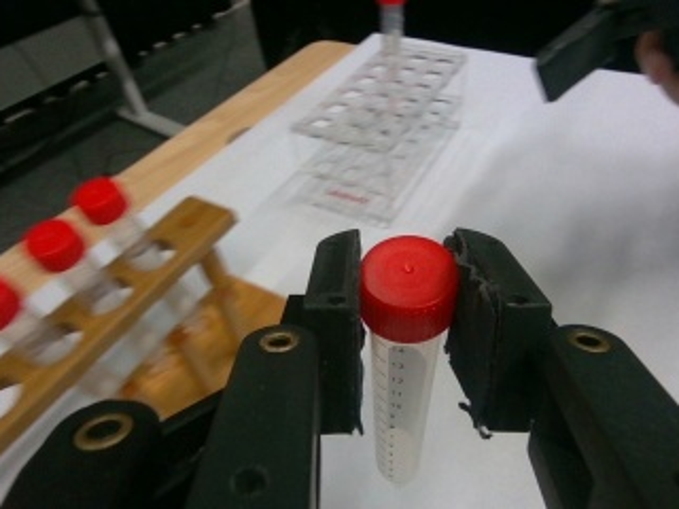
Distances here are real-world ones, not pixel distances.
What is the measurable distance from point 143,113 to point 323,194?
63.37 inches

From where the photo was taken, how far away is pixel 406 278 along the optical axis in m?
0.087

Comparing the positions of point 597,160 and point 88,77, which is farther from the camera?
point 88,77

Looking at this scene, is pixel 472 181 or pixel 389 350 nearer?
pixel 389 350

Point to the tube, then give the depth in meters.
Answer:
(404, 350), 0.092 meters

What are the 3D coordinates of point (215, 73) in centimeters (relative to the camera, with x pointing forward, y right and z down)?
(202.2, -53.4, -78.6)

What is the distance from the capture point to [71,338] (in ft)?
0.699

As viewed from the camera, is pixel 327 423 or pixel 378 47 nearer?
pixel 327 423

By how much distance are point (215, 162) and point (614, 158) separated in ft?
1.185

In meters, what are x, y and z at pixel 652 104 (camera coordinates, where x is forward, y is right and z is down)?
(0.430, 0.305, -0.146)

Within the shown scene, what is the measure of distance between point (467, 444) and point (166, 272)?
179 mm

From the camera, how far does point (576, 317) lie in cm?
28.2

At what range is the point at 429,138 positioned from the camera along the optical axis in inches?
17.02

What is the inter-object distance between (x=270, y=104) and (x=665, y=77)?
17.12 inches

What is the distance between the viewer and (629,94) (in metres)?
0.447

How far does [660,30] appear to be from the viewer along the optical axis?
0.645 feet

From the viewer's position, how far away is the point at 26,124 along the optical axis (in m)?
1.855

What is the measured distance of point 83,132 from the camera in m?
1.775
